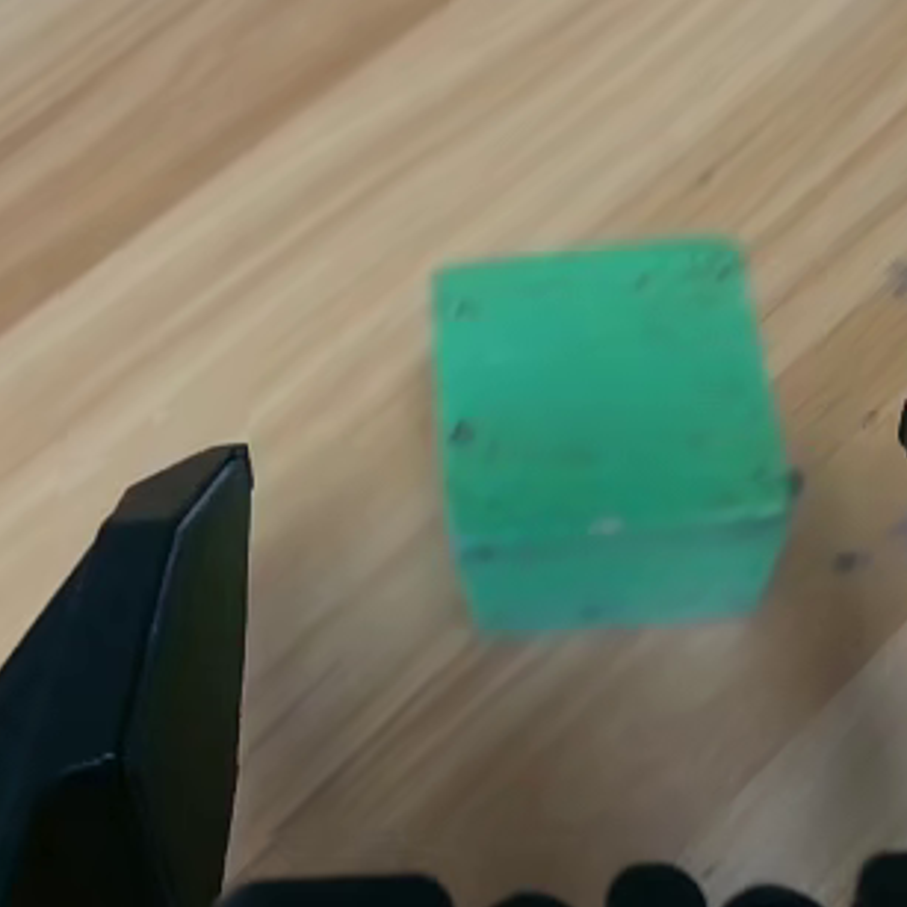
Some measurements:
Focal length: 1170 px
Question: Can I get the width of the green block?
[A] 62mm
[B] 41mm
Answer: [B] 41mm

